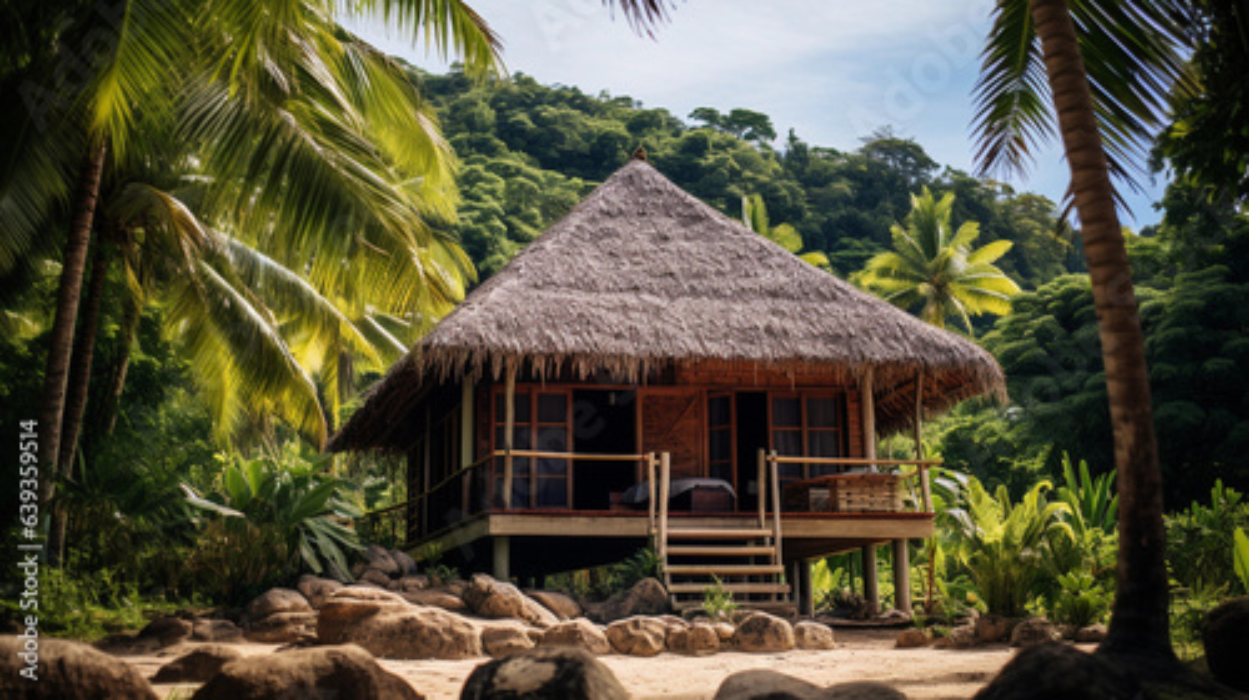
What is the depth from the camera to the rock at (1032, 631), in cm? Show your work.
Edges: (1010, 642), (1059, 632)
Real span across the line of sight ≈ 37.1 cm
Apparent span = √((1059 - 1010)² + (642 - 632)²) = 50 px
Focal length ≈ 1210 px
Distance from the camera = focal length × real span / apparent span = 1210 × 37.1 / 50 = 897.8 cm
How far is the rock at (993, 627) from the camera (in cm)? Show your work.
Edges: (975, 622), (1018, 622)
Real span across the line of sight ≈ 33.1 cm
Apparent span = 1018 - 975 = 43 px
Distance from the camera = focal length × real span / apparent span = 1210 × 33.1 / 43 = 931.4 cm
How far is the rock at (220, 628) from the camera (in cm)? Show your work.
Edges: (191, 629), (242, 632)
Real span across the line of sight ≈ 37.5 cm
Apparent span = √((242 - 191)² + (632 - 629)²) = 51 px
Distance from the camera = focal length × real span / apparent span = 1210 × 37.5 / 51 = 889.7 cm
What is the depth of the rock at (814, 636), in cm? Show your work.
Edges: (794, 634), (834, 634)
Real span across the line of sight ≈ 31.6 cm
Apparent span = 834 - 794 = 40 px
Distance from the camera = focal length × real span / apparent span = 1210 × 31.6 / 40 = 955.9 cm
